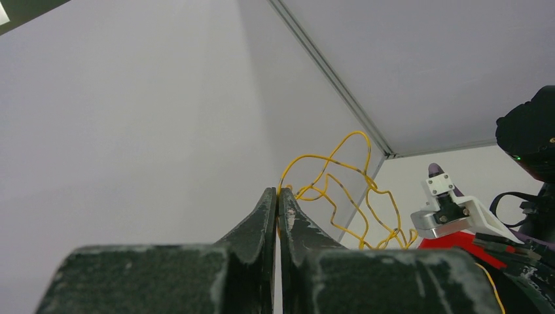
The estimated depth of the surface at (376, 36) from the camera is 81.2 cm.
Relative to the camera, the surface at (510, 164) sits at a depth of 67.7 cm.
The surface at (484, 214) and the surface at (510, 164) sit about 57.7 cm from each other.
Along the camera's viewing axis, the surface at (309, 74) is 94.8 cm out.
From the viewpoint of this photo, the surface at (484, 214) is 24.1 cm away.
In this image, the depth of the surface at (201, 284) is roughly 3.1 cm.
